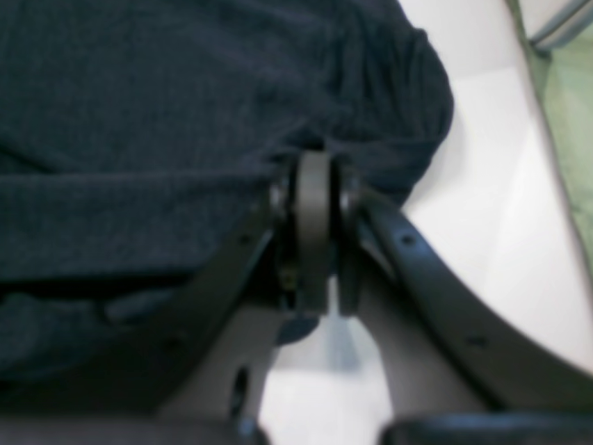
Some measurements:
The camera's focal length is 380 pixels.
Prompt: Report the depth value at the T-shirt near [124, 101].
Response: 184 mm

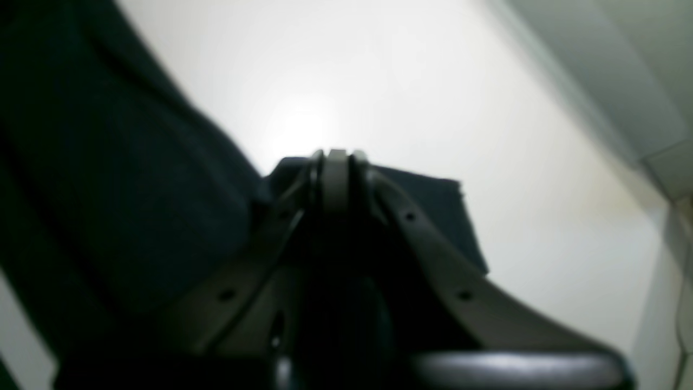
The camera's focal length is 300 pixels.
Prompt: Report the depth value at pixel [200, 71].
Response: 261 mm

